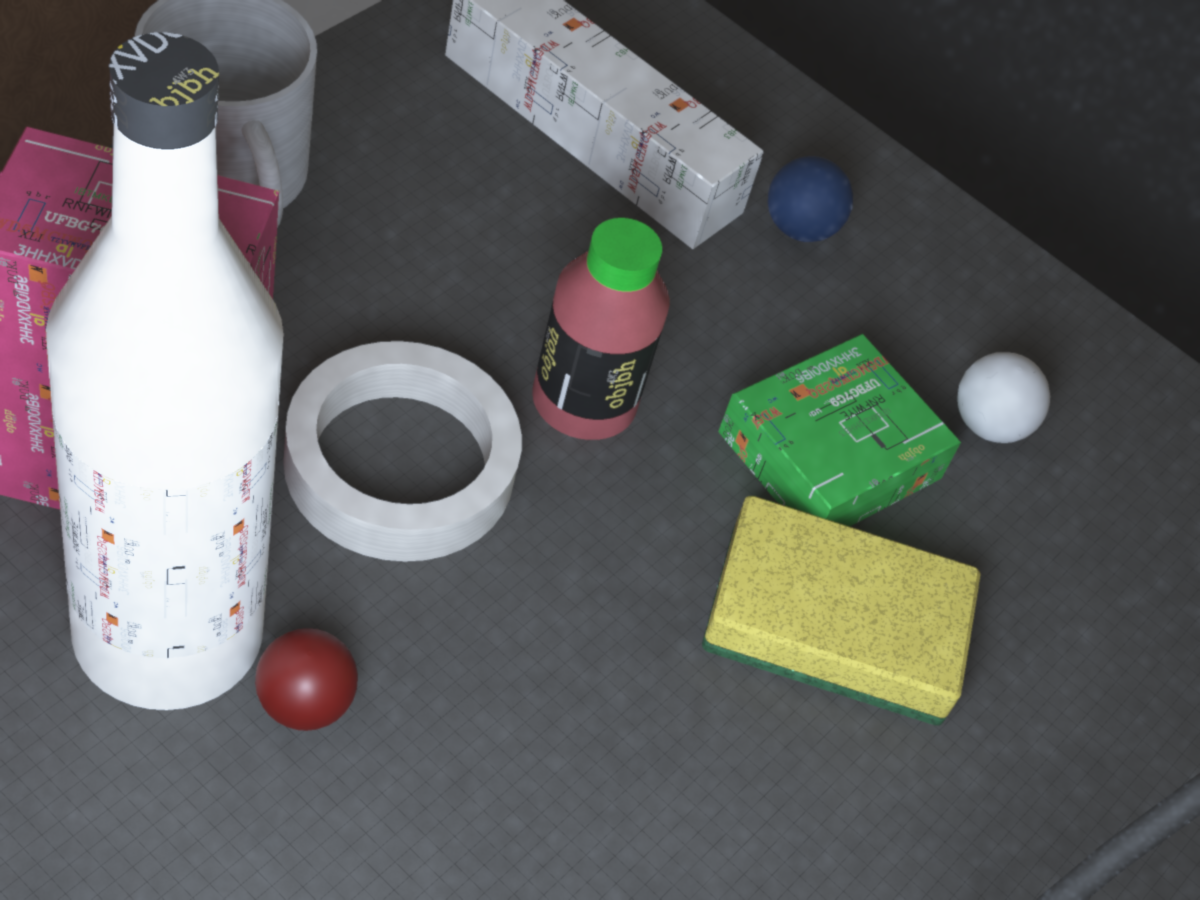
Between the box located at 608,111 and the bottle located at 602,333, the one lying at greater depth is the box.
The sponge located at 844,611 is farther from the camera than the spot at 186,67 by 26.6 cm.
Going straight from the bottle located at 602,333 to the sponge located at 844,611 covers 15.6 cm.
